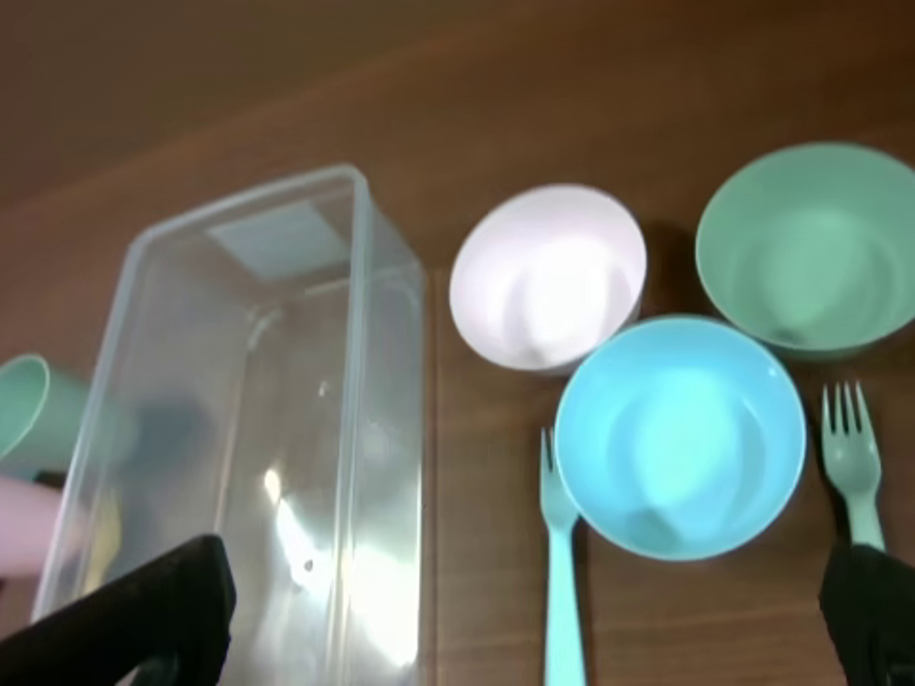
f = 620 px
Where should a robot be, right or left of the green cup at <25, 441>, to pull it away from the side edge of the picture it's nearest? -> Right
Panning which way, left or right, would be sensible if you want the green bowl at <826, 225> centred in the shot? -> Right
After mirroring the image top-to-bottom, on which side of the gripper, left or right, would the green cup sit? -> Left
